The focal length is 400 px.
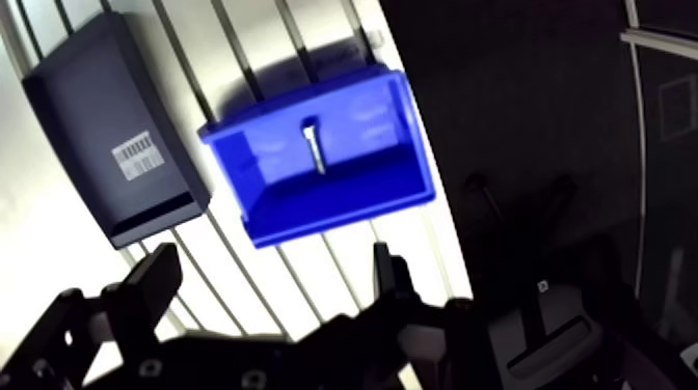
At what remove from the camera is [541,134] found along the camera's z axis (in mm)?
1291

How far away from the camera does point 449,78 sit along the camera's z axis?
47.56 inches

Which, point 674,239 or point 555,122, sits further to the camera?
point 674,239

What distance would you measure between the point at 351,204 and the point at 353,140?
6.7cm

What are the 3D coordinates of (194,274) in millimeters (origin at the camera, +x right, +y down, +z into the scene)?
(-170, 78, 424)

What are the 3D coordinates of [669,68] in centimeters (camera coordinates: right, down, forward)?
(132.1, -55.8, 114.7)

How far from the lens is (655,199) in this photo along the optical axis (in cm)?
140.8

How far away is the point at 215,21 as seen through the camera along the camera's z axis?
0.986 feet

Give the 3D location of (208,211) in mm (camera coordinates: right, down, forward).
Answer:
(-140, 5, 391)

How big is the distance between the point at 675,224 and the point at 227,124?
2.087 meters

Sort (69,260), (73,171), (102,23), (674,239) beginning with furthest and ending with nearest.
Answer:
(674,239)
(69,260)
(73,171)
(102,23)

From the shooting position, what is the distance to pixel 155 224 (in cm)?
34.6

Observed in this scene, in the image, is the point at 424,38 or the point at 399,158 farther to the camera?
the point at 424,38

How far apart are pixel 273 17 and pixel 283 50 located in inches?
1.19

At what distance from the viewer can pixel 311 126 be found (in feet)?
1.094

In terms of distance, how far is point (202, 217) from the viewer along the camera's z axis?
389 millimetres

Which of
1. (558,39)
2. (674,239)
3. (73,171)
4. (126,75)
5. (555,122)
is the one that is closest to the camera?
(126,75)

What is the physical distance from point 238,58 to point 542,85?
1.218 metres

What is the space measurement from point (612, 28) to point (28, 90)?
1.618 m

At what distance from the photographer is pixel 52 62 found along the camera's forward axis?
0.286 metres

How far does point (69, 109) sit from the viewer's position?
1.063ft

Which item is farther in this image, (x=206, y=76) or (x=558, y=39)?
(x=558, y=39)

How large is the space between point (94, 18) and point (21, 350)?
293 mm
